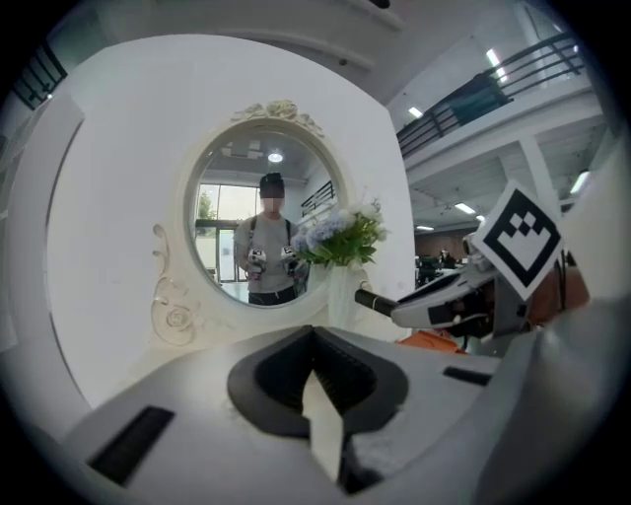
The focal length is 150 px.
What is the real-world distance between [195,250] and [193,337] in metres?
0.223

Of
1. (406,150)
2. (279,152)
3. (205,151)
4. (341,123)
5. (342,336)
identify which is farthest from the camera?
(406,150)

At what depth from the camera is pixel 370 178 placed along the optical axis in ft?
1.788

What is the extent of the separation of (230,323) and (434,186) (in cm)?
401.5

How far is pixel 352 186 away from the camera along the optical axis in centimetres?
47.5

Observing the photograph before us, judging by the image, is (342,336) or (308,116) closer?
(342,336)

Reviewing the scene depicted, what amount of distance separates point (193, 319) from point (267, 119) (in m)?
0.602

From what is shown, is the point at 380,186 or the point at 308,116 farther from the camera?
the point at 380,186

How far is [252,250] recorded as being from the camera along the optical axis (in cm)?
39.2

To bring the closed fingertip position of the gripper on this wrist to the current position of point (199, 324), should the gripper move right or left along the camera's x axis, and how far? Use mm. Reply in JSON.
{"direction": "left", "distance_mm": 290}

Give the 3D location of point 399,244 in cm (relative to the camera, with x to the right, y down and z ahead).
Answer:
(38.7, -3.6, 61.4)

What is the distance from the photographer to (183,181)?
0.276 m

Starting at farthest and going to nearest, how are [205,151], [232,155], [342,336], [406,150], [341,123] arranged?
[406,150] > [341,123] > [232,155] > [205,151] > [342,336]

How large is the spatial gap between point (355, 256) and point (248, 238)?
0.938ft

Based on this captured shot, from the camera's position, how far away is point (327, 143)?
1.438 ft

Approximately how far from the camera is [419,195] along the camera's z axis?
3087mm

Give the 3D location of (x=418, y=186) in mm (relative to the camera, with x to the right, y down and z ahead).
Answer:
(2251, -1405, 2663)

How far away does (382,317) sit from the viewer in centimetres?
50.8

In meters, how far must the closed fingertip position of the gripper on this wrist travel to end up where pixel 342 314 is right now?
0.267

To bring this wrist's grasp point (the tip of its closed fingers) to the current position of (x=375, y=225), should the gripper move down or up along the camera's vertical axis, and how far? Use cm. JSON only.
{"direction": "up", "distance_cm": 11.8}

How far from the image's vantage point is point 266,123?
37.5 centimetres

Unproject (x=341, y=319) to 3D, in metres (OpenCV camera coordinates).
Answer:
(0.069, 0.168, 0.349)

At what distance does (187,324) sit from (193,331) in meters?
0.024

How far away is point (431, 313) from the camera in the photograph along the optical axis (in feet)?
0.383

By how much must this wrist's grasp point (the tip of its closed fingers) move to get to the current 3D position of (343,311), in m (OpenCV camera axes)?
(0.065, 0.093, 0.239)

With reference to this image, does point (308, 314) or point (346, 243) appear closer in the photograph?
point (346, 243)

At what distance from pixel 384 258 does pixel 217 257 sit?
0.576m
